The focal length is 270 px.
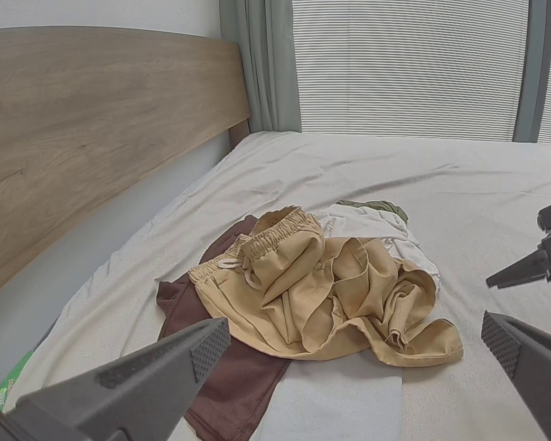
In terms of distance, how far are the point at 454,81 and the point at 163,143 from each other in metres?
1.414

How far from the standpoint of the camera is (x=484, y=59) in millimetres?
1018

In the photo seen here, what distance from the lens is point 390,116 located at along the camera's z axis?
1316 mm

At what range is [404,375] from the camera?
1.010 feet

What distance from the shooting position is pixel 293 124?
1.386 metres

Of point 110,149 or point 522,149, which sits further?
point 522,149

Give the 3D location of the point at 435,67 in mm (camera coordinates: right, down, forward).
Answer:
(808, -805, 1126)

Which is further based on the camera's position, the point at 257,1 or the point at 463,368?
the point at 257,1

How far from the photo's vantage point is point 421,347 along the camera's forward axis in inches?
12.94

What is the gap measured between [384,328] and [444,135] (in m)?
1.380

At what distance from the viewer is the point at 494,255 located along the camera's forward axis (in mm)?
444

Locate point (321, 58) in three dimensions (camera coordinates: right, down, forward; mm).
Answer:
(207, -843, 1268)

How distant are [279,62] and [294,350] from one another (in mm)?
1259

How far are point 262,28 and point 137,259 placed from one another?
1.137 meters

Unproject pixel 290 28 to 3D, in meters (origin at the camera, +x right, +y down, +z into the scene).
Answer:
(0.027, -0.907, 1.122)

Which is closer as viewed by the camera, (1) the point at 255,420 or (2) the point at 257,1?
(1) the point at 255,420

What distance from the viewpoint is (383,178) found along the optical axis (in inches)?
31.38

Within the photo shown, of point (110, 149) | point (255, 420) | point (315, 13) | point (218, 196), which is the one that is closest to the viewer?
point (255, 420)

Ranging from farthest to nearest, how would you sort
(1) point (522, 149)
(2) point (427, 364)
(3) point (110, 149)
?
(1) point (522, 149), (3) point (110, 149), (2) point (427, 364)

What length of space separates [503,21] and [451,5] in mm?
323

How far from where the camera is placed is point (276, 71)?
1.222 m

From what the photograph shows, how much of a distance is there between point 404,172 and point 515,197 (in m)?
0.367

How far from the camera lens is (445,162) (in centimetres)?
87.9
